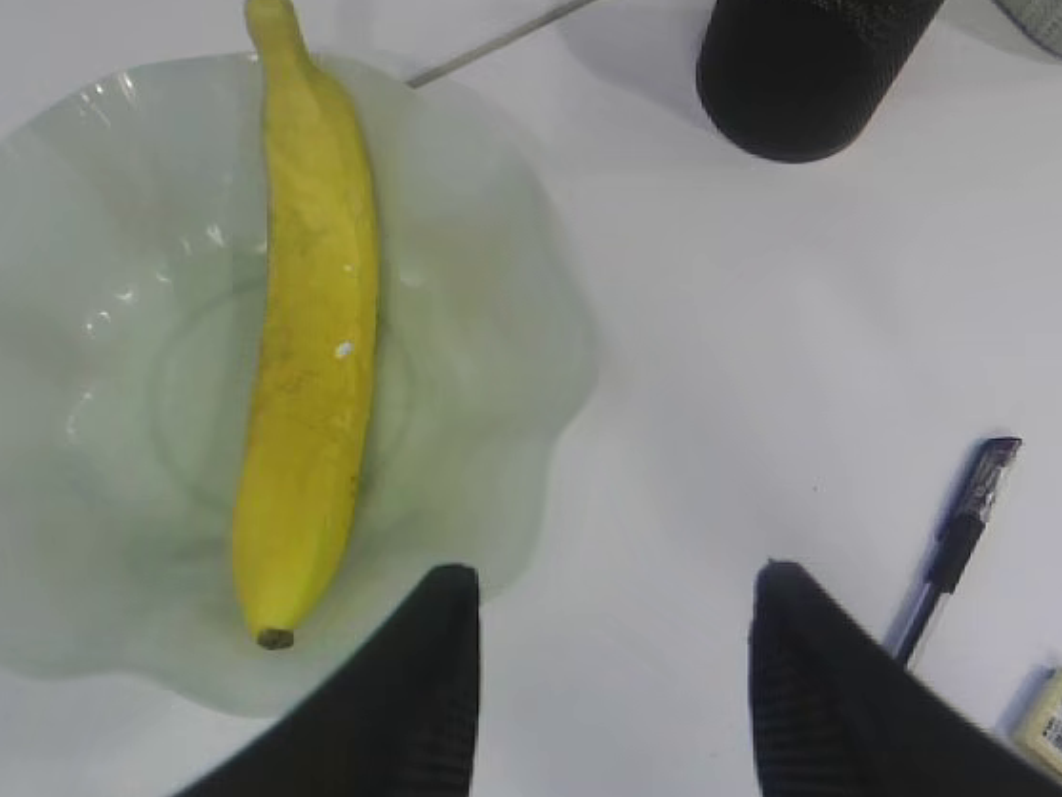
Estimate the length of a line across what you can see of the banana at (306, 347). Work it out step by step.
Physical size ≈ 17.6 cm
Endpoints: (300, 623), (313, 64)
Size in pixels = √((313 − 300)² + (623 − 64)²) = 559 px
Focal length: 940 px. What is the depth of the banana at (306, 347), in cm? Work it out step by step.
Depth = focal length × physical size ÷ size in pixels = 940 × 17.6 ÷ 559 = 29.6 cm
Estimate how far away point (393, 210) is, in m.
0.342
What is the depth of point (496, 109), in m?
0.392
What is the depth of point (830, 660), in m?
0.092
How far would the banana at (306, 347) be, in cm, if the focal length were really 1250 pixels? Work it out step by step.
Depth = focal length × physical size ÷ size in pixels = 1250 × 17.6 ÷ 559 = 39.4 cm
